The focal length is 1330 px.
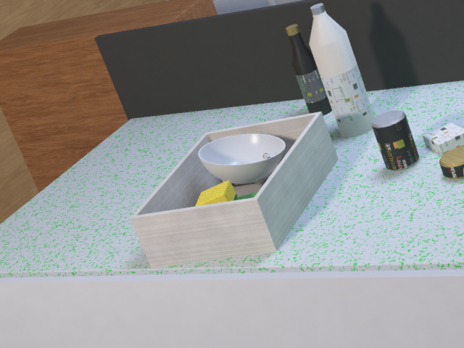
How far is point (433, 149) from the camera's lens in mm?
2814

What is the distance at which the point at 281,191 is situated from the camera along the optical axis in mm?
2695

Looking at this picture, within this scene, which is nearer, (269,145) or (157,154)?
(269,145)

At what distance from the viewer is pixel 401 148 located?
2.762 m

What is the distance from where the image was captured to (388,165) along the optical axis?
2.793m

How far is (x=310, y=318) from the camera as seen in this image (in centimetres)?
227.5

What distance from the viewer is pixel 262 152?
2961 mm

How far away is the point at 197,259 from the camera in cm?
272.5

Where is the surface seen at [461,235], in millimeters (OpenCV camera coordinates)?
(420, 113, 2424)

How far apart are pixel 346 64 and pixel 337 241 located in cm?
55.6

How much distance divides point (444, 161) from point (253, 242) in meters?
0.416

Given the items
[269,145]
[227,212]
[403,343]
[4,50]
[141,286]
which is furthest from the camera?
[4,50]

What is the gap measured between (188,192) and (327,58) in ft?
1.426

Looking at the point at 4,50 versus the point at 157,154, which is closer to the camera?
the point at 157,154

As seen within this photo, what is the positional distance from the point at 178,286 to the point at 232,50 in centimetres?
116.8

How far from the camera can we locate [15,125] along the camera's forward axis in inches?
172.47

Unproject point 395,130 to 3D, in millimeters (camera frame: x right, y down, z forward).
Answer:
(339, -91, 2747)
